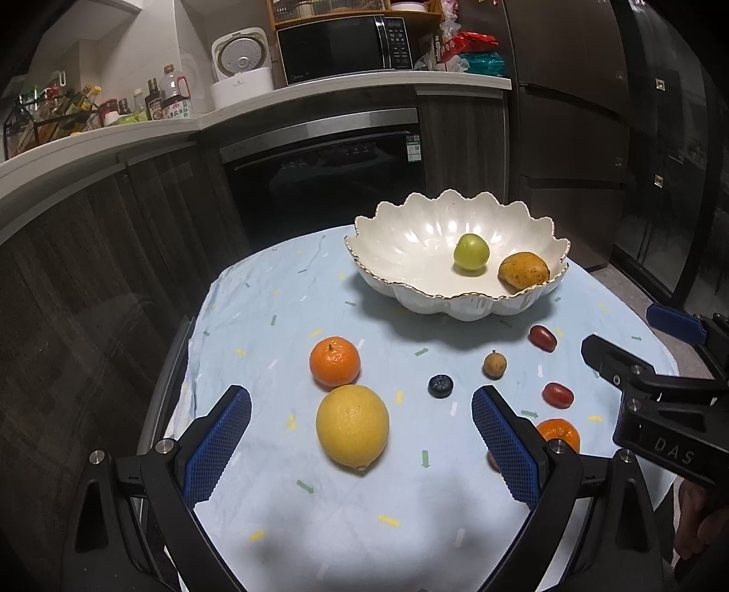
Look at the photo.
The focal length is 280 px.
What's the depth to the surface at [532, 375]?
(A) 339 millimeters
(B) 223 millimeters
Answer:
(B) 223 millimeters
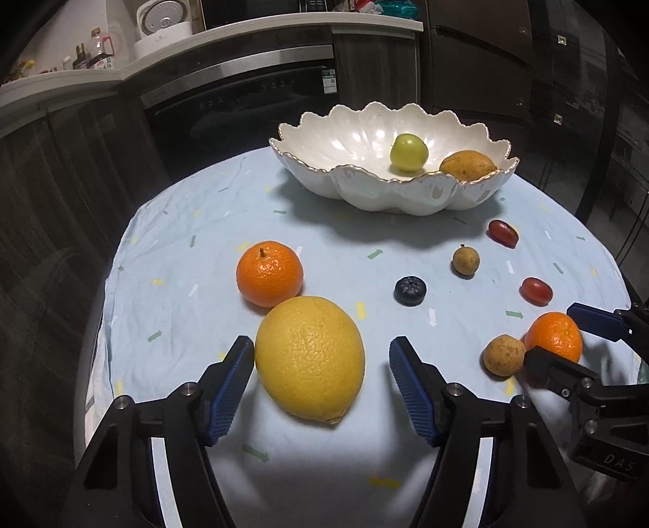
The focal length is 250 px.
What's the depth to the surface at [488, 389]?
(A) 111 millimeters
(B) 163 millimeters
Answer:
(A) 111 millimeters
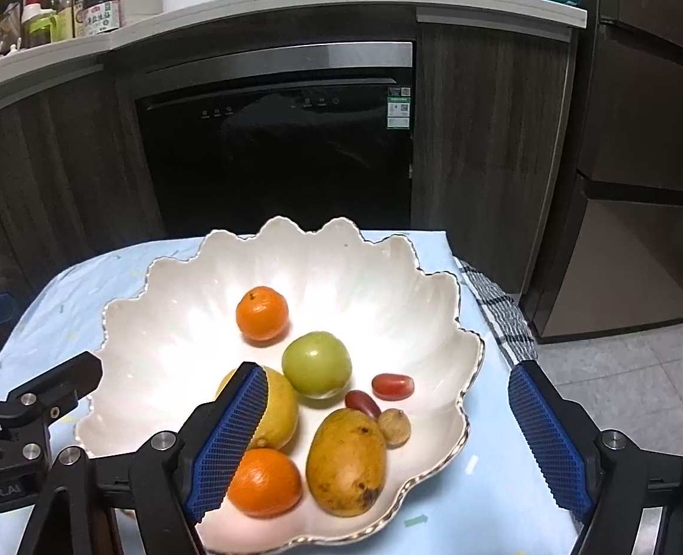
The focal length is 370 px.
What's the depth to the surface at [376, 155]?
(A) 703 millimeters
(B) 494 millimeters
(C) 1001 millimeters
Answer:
(A) 703 millimeters
